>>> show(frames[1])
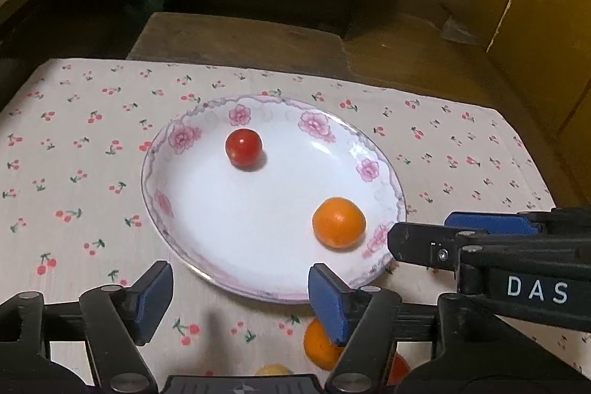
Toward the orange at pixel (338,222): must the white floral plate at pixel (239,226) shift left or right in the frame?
right
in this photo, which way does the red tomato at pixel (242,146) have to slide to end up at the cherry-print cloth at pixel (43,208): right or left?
left
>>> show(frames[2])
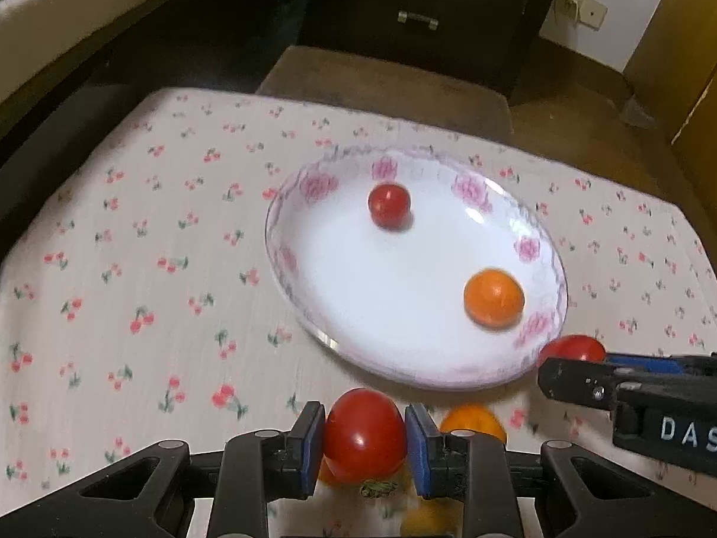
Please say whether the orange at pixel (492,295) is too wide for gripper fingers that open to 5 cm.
no
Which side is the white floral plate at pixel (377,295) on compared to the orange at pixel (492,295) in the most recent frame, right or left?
left
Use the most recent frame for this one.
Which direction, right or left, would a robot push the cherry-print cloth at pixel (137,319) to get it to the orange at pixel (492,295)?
right
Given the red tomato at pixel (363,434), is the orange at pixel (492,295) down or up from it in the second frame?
up
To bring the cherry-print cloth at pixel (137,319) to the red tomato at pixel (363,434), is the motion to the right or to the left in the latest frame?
right
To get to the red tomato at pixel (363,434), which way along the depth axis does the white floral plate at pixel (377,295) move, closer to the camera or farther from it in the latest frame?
closer
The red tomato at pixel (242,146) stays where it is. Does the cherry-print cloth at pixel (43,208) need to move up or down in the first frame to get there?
up
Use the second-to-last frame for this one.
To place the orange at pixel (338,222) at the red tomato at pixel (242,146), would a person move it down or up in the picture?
up
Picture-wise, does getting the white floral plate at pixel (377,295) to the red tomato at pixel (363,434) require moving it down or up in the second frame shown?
down
